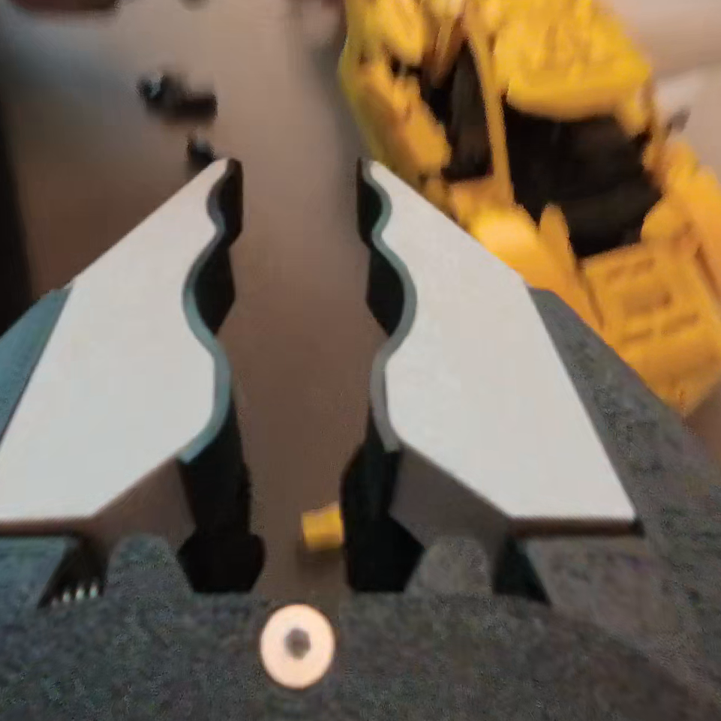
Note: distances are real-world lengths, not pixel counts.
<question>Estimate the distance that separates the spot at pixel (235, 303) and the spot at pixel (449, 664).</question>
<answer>approx. 193 millimeters</answer>
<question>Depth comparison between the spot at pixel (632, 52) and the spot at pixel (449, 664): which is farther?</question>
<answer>the spot at pixel (632, 52)</answer>
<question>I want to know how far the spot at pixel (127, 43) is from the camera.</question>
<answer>approx. 249 millimeters</answer>
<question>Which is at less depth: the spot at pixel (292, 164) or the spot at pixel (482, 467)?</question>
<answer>the spot at pixel (482, 467)</answer>
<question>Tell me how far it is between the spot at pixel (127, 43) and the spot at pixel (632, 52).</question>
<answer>approx. 220 millimeters</answer>
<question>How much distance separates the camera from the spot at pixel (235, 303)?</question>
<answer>approx. 234 millimeters</answer>
